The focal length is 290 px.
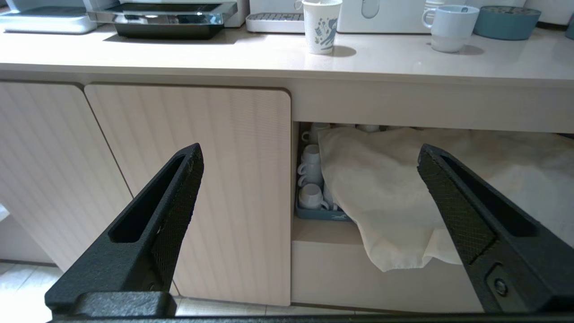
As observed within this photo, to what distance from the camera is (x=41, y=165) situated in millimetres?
713

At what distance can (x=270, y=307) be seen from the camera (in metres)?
1.048

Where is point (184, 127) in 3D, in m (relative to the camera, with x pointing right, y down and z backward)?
(-0.209, -0.070, -0.594)

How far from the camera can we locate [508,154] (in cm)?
77.4

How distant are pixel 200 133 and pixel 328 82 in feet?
0.913

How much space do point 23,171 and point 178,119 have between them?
48.8 centimetres

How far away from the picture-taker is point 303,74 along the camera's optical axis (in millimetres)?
513

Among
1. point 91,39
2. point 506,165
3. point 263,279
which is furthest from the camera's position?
point 263,279

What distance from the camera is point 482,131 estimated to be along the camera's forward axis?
2.841 feet

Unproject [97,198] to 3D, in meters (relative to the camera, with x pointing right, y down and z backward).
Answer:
(-0.504, 0.096, -0.767)

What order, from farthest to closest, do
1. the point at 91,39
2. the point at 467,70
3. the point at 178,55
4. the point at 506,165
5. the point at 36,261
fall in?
the point at 36,261
the point at 506,165
the point at 91,39
the point at 178,55
the point at 467,70

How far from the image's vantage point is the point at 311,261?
86.6 cm

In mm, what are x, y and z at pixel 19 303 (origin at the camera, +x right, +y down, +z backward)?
(-1031, 547, -1111)

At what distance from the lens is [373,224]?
0.804 m

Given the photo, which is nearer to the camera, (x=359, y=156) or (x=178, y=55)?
(x=178, y=55)

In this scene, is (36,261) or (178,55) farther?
(36,261)

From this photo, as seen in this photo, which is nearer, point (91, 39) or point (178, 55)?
point (178, 55)

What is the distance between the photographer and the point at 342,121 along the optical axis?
0.571 m

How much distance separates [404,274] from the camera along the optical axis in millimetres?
863

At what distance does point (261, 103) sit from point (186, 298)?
87.9 centimetres

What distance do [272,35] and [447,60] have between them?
0.373 m

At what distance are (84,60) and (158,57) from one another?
139 mm

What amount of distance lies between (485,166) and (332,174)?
0.399 m
